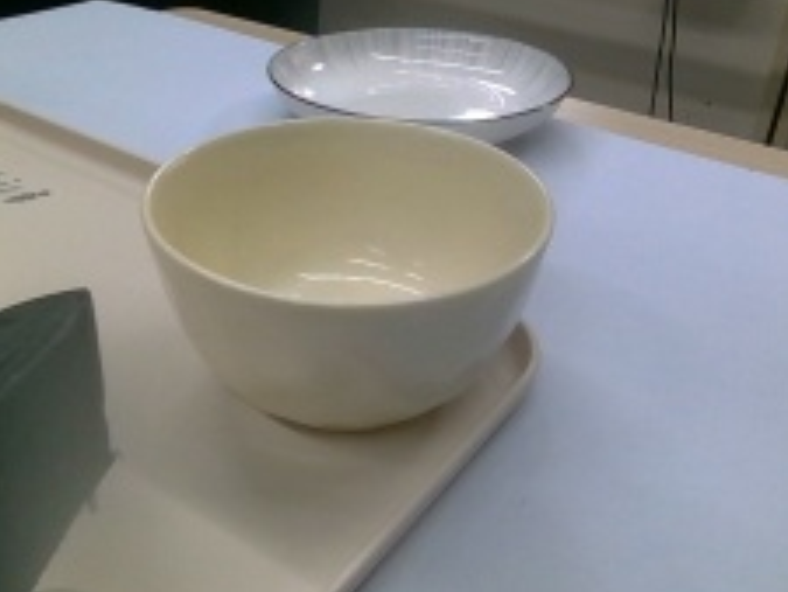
depth of the bowl near (351, 232) ... 29.2 centimetres.
breadth of the bowl near (351, 232) ... 10.0 centimetres.
